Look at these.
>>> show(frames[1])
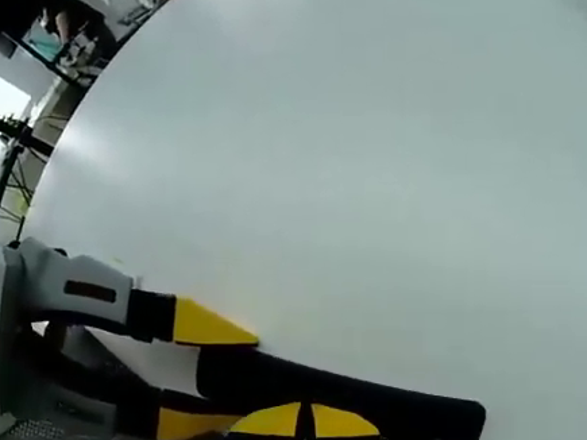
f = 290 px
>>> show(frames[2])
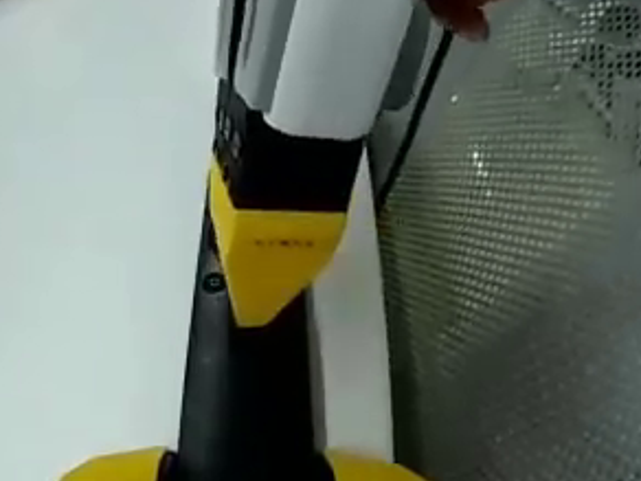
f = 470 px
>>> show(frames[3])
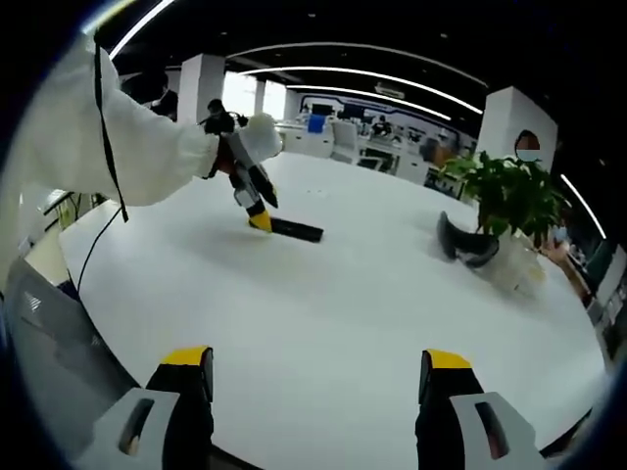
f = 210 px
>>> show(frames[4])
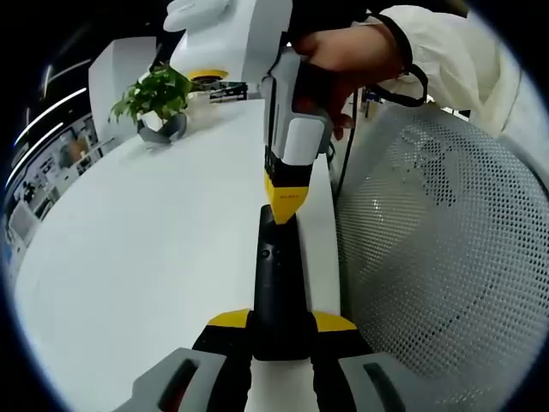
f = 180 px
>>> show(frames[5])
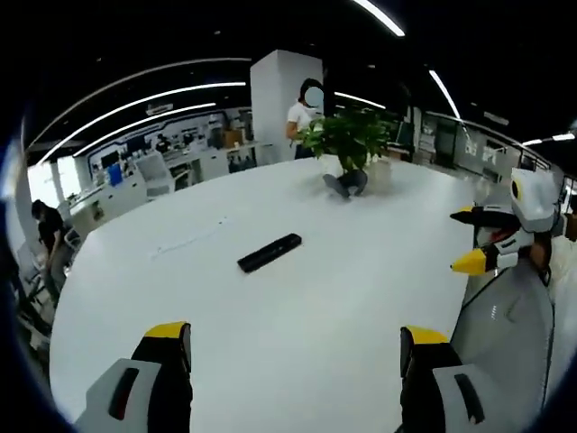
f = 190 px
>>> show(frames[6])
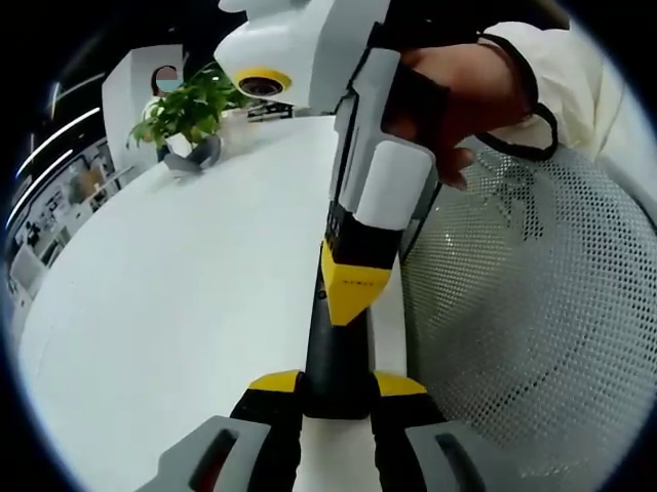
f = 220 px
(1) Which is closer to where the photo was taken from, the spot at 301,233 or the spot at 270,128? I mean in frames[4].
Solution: Checking the spot at 301,233 against the spot at 270,128, the one with less depth is the spot at 270,128.
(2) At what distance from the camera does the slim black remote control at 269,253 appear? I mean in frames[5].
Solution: Measured from the camera, the slim black remote control at 269,253 is 38.5 centimetres away.
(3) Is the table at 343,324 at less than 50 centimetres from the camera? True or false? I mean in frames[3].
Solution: True
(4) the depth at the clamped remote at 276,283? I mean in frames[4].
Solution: The distance from the camera to the clamped remote at 276,283 is 12.8 centimetres.
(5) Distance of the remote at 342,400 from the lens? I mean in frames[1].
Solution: Seen from the camera, the remote at 342,400 lies at a depth of 11.2 centimetres.
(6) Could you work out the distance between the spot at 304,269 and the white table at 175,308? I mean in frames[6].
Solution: Straight-line distance, the spot at 304,269 to the white table at 175,308: 13.3 centimetres.
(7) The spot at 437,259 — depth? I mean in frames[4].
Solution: The z-distance from the camera to the spot at 437,259 is 9.4 centimetres.
